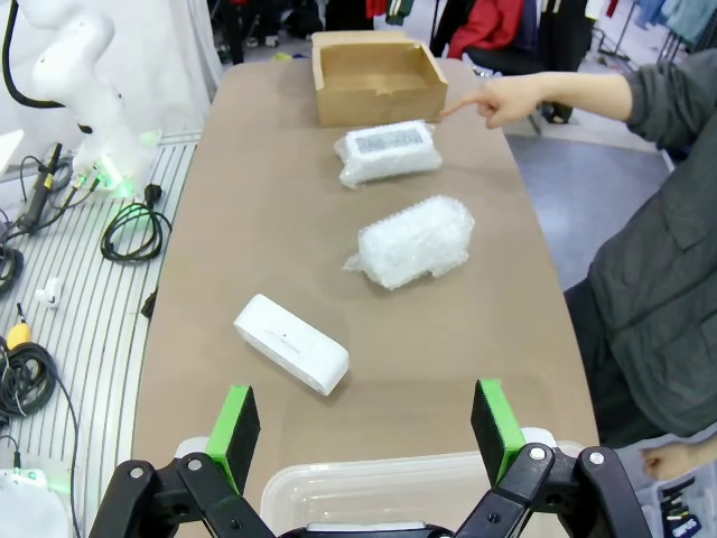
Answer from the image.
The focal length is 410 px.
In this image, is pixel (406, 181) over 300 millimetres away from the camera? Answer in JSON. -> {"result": true}
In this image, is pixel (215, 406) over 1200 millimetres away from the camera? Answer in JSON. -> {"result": false}
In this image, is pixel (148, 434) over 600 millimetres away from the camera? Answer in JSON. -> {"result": false}
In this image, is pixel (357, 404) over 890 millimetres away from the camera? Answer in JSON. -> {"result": false}
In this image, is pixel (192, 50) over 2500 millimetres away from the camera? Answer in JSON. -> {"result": false}
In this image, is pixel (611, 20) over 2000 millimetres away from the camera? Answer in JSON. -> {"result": true}
